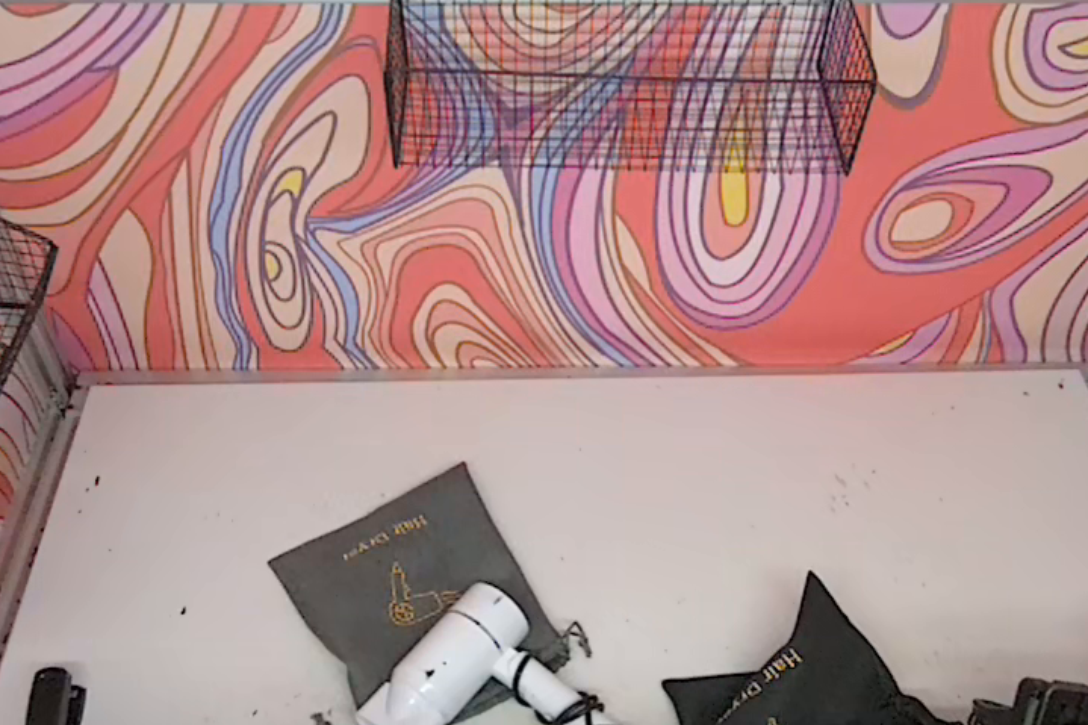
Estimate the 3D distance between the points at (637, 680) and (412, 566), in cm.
23.5
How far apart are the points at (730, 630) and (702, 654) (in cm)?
3.5
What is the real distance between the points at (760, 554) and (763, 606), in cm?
5.7
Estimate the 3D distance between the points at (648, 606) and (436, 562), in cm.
20.4
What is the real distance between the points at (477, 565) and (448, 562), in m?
0.027
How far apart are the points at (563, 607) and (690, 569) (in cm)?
12.7
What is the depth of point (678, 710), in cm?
96.3
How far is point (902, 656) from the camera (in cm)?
101.3
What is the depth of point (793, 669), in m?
0.914
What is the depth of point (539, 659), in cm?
96.8
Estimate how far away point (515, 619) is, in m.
0.969
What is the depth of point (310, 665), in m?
0.996
